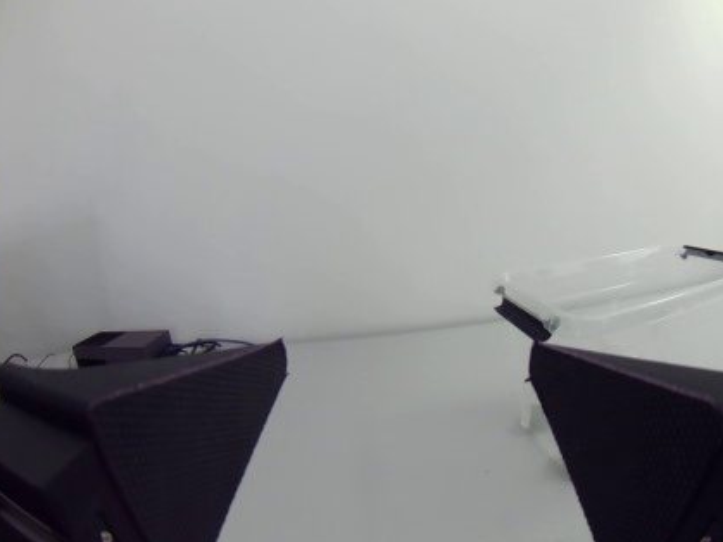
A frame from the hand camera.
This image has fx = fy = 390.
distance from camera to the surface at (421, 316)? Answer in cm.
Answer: Around 79.5 cm.
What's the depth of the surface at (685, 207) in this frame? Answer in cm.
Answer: Around 68.7 cm.
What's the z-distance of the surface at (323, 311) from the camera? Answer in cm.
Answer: Around 81.1 cm.
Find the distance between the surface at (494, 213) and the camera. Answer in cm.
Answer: Around 73.9 cm.
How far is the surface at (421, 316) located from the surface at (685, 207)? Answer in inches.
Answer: Around 27.3 in.
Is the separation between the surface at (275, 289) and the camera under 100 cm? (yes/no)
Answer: Yes.
